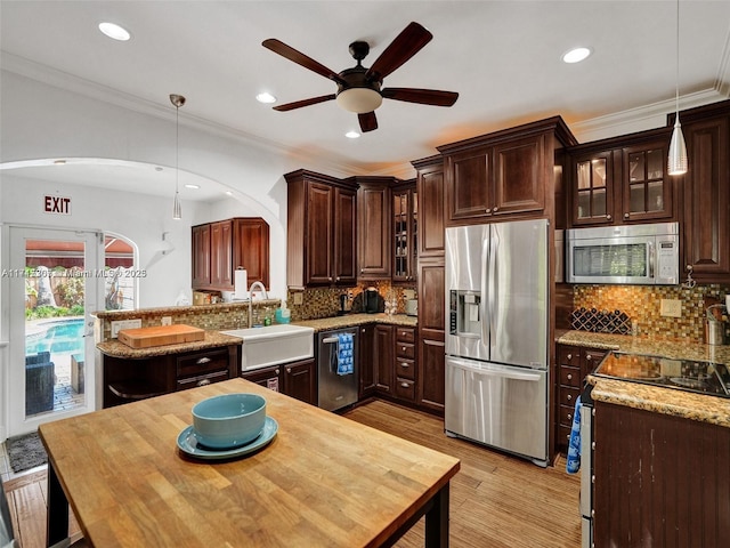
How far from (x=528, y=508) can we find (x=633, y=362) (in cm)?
112

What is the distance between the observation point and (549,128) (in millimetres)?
2725

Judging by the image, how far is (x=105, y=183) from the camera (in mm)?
4602

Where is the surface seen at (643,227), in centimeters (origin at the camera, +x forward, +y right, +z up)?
(278, 213, 35)

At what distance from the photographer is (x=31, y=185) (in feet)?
13.6

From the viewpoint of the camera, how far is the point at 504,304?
2.90m

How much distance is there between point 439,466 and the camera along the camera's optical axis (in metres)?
1.03

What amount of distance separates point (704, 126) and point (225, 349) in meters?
3.89

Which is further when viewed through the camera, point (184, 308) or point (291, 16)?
point (184, 308)

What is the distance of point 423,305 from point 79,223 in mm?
4364

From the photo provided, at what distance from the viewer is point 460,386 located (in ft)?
10.4

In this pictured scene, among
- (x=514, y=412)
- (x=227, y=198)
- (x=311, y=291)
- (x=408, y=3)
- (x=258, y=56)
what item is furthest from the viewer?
(x=227, y=198)

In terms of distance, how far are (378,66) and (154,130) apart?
2.15 metres

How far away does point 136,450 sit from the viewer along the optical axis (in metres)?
1.09

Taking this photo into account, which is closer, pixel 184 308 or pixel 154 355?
pixel 154 355

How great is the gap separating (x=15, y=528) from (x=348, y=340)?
2.65m

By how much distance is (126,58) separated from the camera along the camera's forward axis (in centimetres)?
229

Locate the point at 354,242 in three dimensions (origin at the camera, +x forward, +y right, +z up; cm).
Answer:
(429, -13, 37)

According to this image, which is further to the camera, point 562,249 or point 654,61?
point 562,249

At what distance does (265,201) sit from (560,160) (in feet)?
9.10

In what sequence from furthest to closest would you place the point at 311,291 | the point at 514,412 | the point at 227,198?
the point at 227,198 → the point at 311,291 → the point at 514,412

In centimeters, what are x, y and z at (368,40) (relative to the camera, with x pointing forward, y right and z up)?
(211, 2, 136)

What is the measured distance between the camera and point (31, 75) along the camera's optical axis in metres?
2.37
